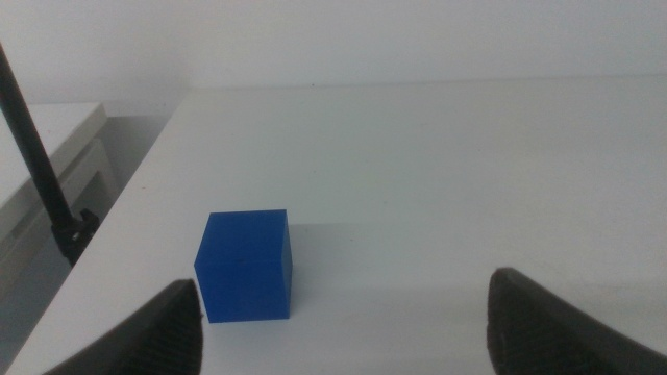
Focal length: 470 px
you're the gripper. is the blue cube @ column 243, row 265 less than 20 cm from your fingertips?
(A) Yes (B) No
A
